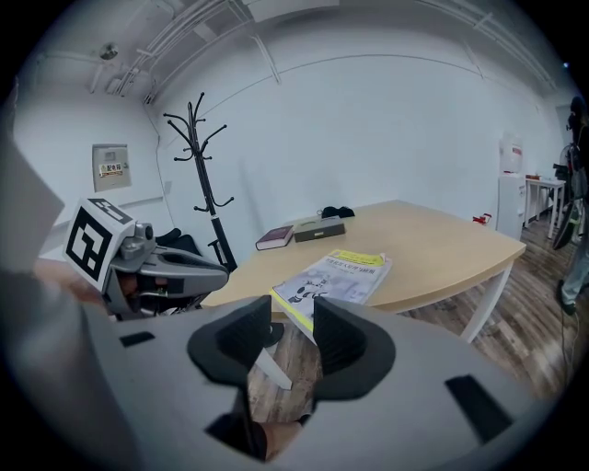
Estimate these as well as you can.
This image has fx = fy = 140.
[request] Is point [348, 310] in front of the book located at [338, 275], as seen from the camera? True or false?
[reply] true
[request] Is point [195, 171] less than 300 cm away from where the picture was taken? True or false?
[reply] true
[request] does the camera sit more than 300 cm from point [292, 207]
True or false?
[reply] false
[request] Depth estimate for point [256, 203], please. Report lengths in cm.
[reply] 127.8
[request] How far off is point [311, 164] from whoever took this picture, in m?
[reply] 1.074
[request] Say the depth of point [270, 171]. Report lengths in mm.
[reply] 1160
